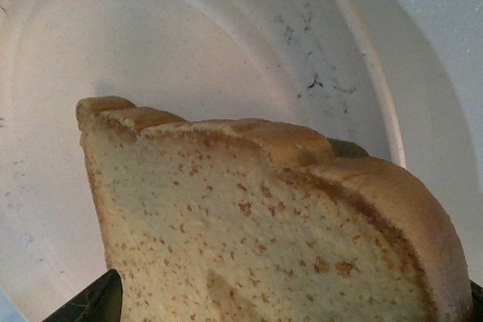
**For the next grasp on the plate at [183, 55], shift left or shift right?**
It's left for the plate at [183, 55].

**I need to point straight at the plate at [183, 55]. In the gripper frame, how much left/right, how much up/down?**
Go 3.3 centimetres left and 4.3 centimetres up.

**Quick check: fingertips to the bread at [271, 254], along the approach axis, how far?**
Roughly 0.6 centimetres.

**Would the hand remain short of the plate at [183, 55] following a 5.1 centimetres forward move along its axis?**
Yes.

